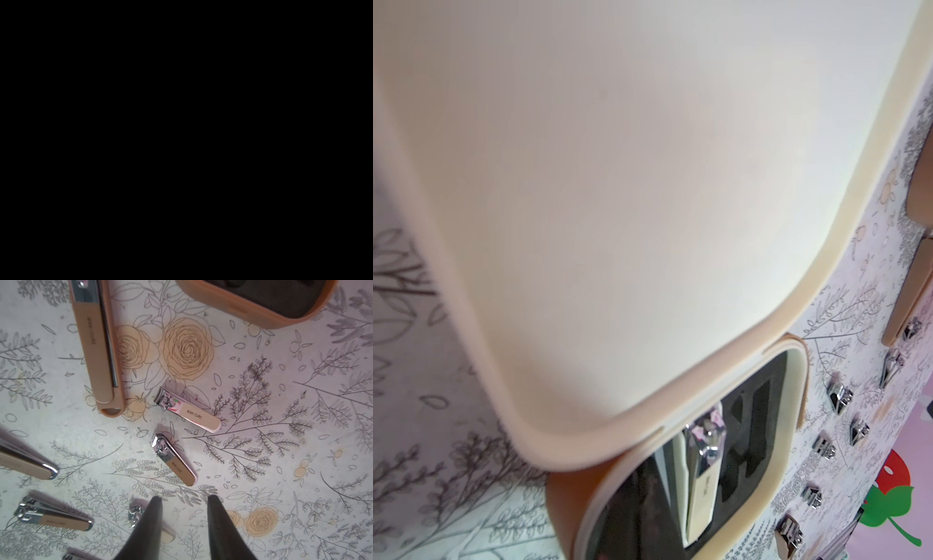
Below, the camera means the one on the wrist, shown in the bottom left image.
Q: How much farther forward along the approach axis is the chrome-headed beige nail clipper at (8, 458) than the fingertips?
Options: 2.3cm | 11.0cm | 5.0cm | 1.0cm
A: 2.3cm
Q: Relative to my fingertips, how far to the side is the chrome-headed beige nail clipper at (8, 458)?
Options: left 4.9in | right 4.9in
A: left 4.9in
